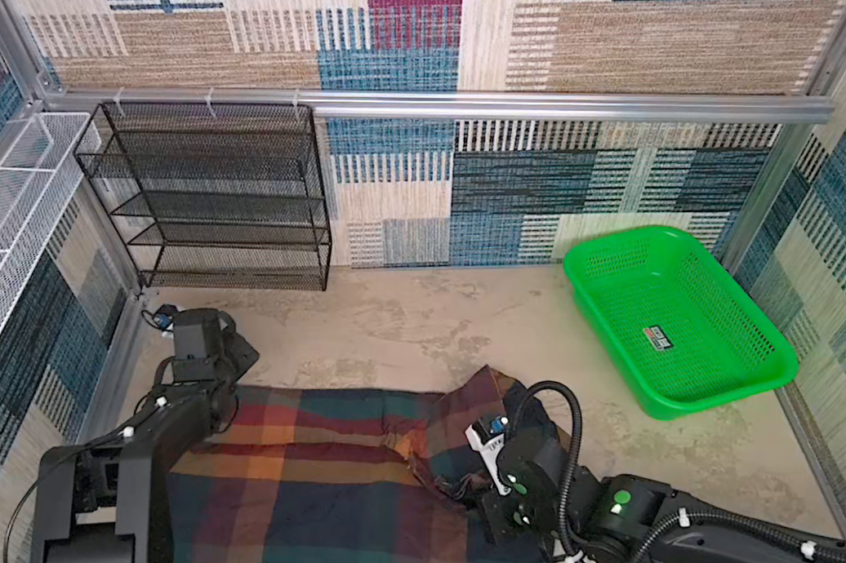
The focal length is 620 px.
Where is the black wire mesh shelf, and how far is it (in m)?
(250, 210), 1.161 m
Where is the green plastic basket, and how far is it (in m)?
(681, 339), 1.116 m
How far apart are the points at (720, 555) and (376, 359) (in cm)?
67.9
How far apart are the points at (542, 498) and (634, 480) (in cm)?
9.1
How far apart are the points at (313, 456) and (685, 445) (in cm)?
58.9
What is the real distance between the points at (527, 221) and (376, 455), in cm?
54.6
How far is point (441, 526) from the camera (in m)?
0.893
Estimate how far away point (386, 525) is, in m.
0.897
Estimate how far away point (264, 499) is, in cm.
93.0
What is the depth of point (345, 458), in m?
0.963
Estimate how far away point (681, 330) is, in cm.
113.1
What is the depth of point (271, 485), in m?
0.948
